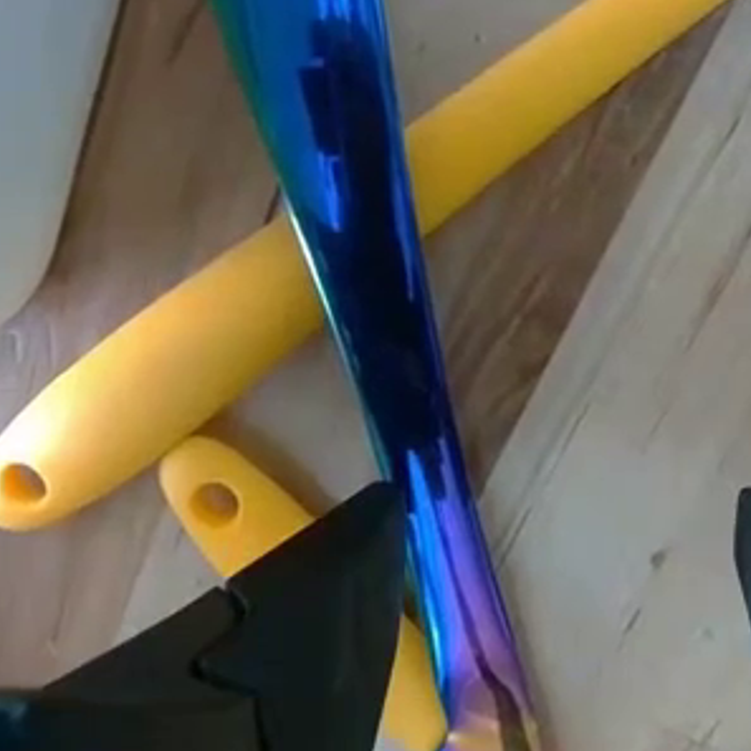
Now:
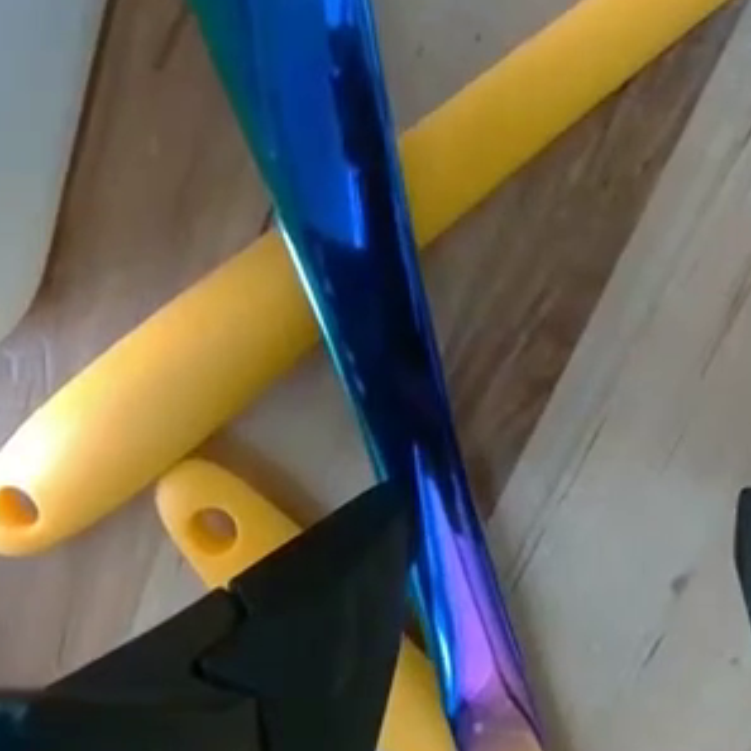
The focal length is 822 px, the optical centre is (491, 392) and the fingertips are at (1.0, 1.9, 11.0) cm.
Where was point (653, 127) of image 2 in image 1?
[640, 127]
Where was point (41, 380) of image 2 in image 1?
[46, 360]
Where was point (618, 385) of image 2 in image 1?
[602, 369]
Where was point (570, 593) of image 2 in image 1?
[554, 566]
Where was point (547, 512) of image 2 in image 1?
[534, 490]
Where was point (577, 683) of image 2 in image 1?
[559, 651]
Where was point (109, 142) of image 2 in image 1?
[120, 132]
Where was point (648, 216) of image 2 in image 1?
[633, 210]
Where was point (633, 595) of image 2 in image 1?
[614, 569]
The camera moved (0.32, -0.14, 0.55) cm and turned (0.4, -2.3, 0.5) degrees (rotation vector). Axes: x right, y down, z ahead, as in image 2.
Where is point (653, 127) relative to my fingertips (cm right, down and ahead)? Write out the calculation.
Match in image 1: (640, 127)
Lens distortion: small
Corrected for the turn = (640, 127) rotated by (-0.4, 2.3, -0.5) degrees = (672, 130)
Shift in x = 672 - 653 = 19 px
Pixels from centre = 672 - 491 = 181 px
Depth = (focal length * move right - pixels from centre * move ahead) / shift = (822 * 0.32 - 181 * 0.55) / 19 = (263.04 - 99.55) / 19 = 163.49 / 19 = 8.6 cm
Right of the camera = (x - centre x) * depth / focal length = (653 - 491) * 8.6 / 822 = 1.7 cm
Down from the camera = (y - centre y) * depth / focal length = (127 - 392) * 8.6 / 822 = -2.8 cm
Offset = (right, down, depth) - fingertips = (1.7, -2.8, 8.6) - (1.0, 1.9, 11.0) = (0.7, -4.7, -2.4) cm
Would closing now pinch that exact spot? no
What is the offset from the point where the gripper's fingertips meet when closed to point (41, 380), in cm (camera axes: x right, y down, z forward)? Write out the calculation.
Match in image 1: (46, 360)
Lens distortion: small
Corrected for the turn = (46, 360) rotated by (-0.4, 2.3, -0.5) degrees = (88, 370)
Shift in x = 88 - 41 = 47 px
Pixels from centre = 88 - 491 = -403 px
Depth = (focal length * move right - pixels from centre * move ahead) / shift = (822 * 0.32 - (-403) * 0.55) / 47 = (263.04 - (-221.65)) / 47 = 484.69 / 47 = 10.3 cm
Right of the camera = (x - centre x) * depth / focal length = (41 - 491) * 10.3 / 822 = -5.6 cm
Down from the camera = (y - centre y) * depth / focal length = (380 - 392) * 10.3 / 822 = -0.2 cm
Offset = (right, down, depth) - fingertips = (-5.6, -0.2, 10.3) - (1.0, 1.9, 11.0) = (-6.6, -2.1, -0.7) cm
Would closing now pinch that exact spot? no
